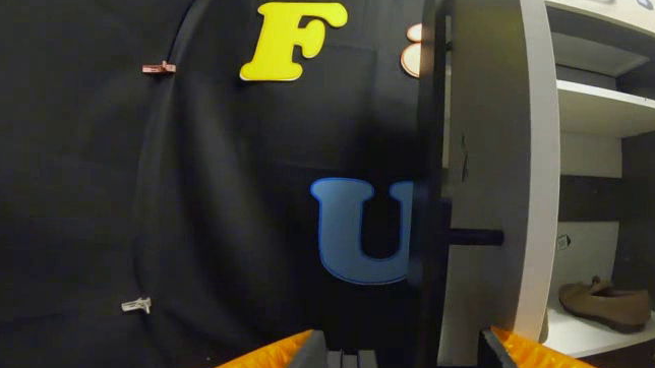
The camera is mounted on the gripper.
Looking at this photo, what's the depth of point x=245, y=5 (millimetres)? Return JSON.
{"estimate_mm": 936}
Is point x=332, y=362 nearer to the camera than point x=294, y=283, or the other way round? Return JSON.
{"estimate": "point x=332, y=362"}
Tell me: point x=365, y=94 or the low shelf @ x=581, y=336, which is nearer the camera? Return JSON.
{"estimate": "low shelf @ x=581, y=336"}
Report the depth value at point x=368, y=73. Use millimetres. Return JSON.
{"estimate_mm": 915}
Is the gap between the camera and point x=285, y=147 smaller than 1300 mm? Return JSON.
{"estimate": true}
